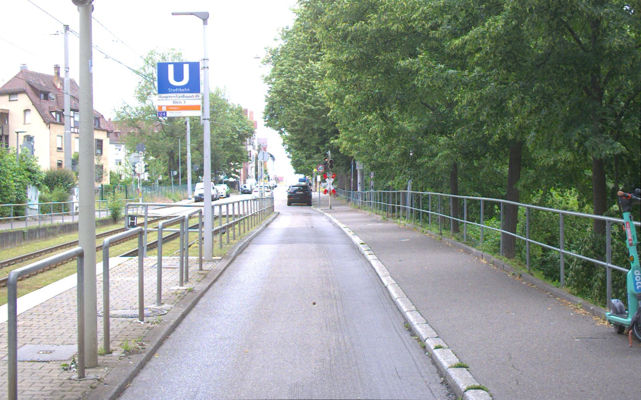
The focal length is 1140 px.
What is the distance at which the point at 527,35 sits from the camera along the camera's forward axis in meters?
13.5

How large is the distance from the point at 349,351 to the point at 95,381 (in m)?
2.64

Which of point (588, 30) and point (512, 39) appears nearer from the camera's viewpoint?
point (512, 39)

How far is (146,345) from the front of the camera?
9.88 meters

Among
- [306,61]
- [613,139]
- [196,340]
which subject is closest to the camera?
[196,340]

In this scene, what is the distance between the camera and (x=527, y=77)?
47.4 feet

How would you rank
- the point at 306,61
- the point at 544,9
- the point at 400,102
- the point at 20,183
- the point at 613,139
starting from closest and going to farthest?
the point at 544,9 → the point at 613,139 → the point at 400,102 → the point at 20,183 → the point at 306,61

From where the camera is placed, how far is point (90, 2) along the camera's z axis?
8.43 metres

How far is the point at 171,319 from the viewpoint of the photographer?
11.6m

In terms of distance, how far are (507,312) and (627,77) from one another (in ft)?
10.2

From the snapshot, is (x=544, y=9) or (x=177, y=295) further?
(x=177, y=295)

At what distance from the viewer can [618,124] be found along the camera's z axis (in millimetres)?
16313

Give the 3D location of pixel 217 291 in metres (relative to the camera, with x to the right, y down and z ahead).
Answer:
(-1.31, 1.22, 14.74)

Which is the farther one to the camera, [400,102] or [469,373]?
[400,102]

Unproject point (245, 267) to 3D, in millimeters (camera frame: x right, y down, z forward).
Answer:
(-1172, 1141, 18436)

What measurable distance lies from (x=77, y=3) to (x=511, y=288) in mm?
7802

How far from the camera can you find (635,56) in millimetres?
12875

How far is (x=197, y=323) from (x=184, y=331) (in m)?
0.67

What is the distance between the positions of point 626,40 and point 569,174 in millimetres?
8739

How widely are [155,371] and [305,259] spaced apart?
36.1ft

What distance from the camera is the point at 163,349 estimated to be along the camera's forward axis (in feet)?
32.1

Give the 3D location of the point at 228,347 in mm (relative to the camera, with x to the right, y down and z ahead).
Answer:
(-811, 1359, 10306)

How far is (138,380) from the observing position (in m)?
8.36
